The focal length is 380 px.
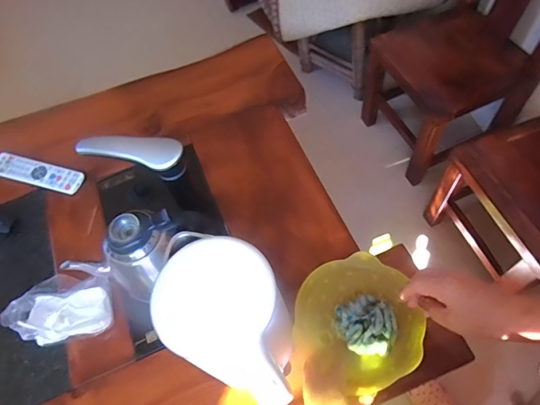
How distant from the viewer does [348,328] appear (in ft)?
1.79

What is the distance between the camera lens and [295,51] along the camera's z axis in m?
1.84

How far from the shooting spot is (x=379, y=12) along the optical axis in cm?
145.5

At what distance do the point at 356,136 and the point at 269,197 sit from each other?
1.21 metres

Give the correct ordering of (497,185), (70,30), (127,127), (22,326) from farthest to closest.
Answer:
(70,30)
(497,185)
(127,127)
(22,326)

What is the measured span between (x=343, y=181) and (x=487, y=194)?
0.85 meters

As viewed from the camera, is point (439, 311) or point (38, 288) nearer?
point (439, 311)

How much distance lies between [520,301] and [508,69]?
1.21 m

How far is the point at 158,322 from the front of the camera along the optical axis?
0.40 meters

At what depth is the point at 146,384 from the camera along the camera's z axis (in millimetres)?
599

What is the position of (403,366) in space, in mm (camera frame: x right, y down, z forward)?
(182, 224, 509)

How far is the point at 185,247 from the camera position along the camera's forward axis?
0.44 meters

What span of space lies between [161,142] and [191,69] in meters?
0.39

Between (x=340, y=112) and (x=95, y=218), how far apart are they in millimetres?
1369

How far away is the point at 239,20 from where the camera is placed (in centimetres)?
221.8

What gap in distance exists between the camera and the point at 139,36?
234.5 cm

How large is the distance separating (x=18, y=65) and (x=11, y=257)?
1982 mm

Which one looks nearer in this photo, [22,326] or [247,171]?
[22,326]

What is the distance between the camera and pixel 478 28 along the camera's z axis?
132.7 centimetres

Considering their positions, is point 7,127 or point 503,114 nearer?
point 7,127

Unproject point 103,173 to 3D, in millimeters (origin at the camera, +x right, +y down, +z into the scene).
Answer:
(-335, -58, 799)

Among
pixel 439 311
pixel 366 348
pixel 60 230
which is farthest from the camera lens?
pixel 60 230

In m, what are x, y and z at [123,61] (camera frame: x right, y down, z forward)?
(-0.876, -0.846, 2.383)
